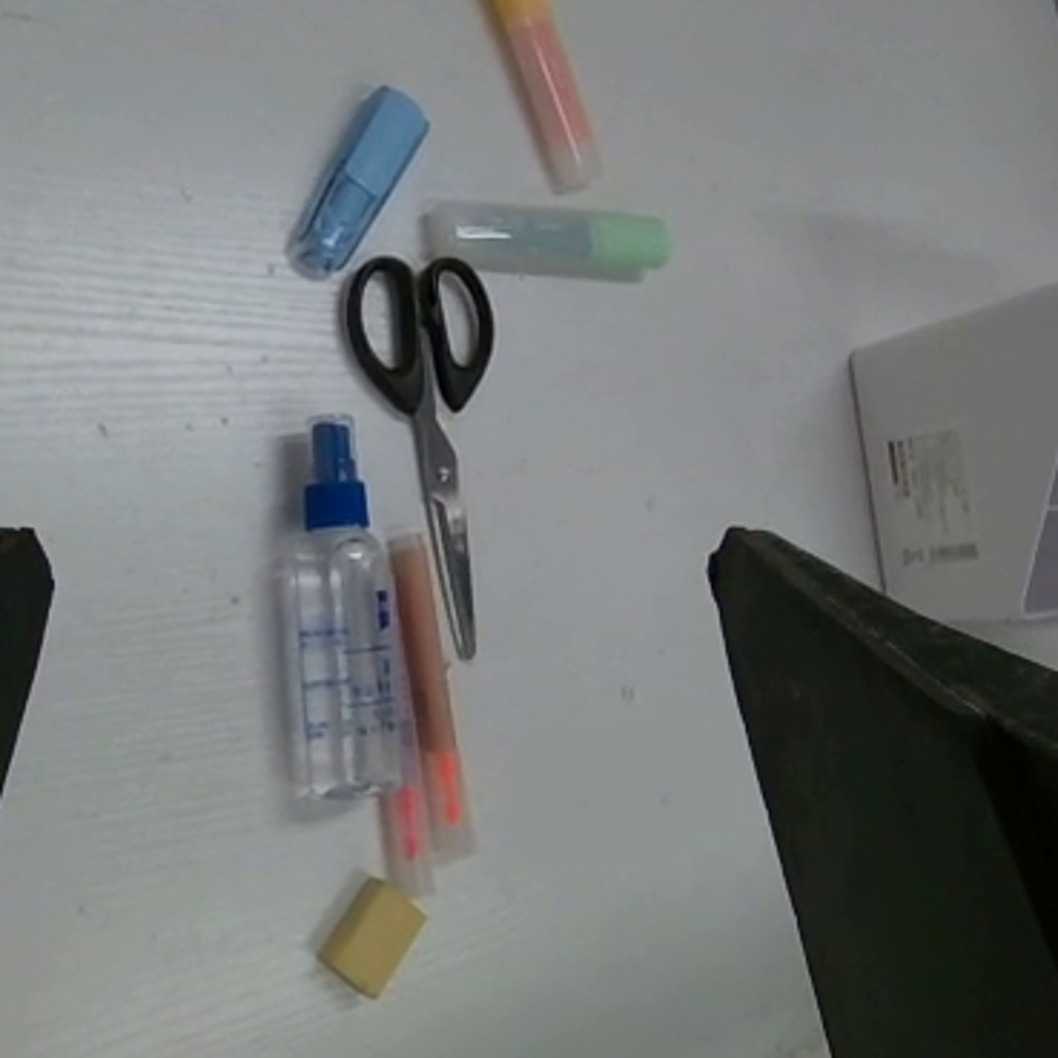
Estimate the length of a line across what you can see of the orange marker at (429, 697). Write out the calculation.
Real size ≈ 12.1 cm
Edge pixels: (404, 536), (455, 859)
Apparent size = √((455 − 404)² + (859 − 536)²) = 327 px
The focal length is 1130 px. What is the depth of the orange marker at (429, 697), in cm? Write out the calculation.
Depth = focal length × real size ÷ apparent size = 1130 × 12.1 ÷ 327 = 41.8 cm
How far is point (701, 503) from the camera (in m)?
0.508
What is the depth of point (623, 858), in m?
0.451
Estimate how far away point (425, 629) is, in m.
0.416
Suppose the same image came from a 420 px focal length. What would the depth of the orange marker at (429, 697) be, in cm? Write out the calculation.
Depth = focal length × real size ÷ apparent size = 420 × 12.1 ÷ 327 = 15.5 cm
